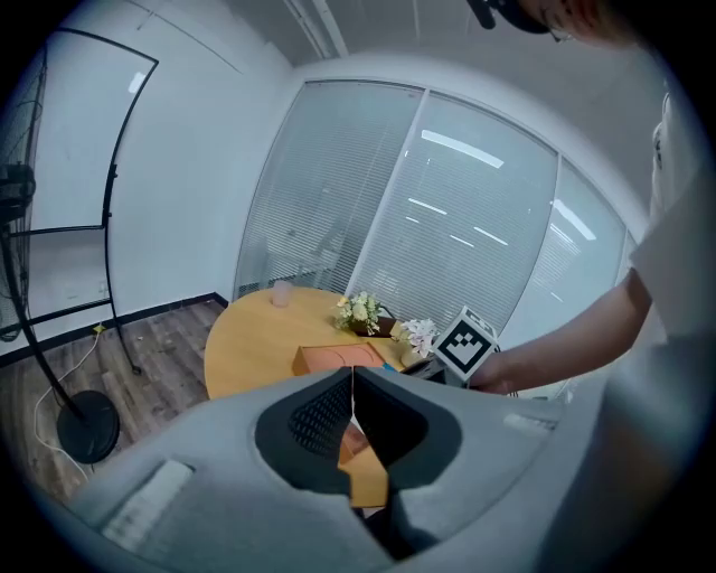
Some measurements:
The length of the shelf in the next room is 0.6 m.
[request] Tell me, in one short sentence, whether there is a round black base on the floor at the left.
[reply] Yes, there is a round black base on the floor at the left.
[request] What's the camera's distance to the container at <336, 359>?
[reply] 43.8 cm.
[request] Which of the spot at <489, 284> and the spot at <418, 349> is the camera farther from?
[reply] The spot at <489, 284>.
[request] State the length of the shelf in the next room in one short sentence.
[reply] The shelf in the next room is 0.6 m long.
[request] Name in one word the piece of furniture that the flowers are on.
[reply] Table
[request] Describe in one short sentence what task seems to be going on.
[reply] Someone seems to be using hand-held grippers to handle items on a table.
